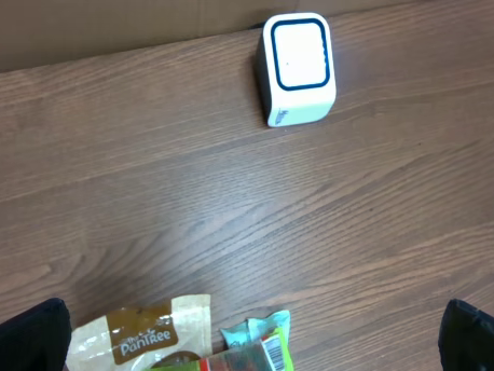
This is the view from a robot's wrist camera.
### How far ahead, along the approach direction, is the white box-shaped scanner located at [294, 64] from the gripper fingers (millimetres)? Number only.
397

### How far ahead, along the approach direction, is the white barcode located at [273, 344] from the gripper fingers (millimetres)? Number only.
199

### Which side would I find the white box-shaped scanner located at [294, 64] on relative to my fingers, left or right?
right

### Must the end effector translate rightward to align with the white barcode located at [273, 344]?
Yes

